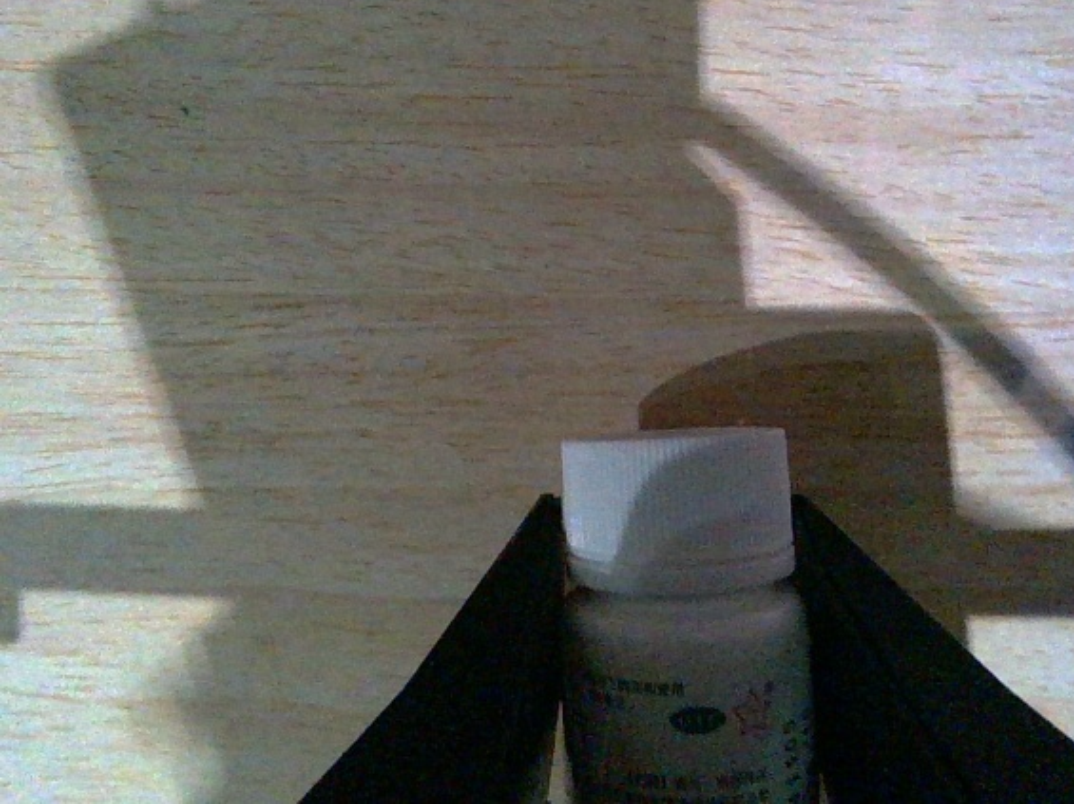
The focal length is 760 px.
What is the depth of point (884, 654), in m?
0.071
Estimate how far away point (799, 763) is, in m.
0.079
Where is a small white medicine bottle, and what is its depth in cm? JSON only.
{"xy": [687, 650], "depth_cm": 7.6}
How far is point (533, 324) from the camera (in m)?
0.106
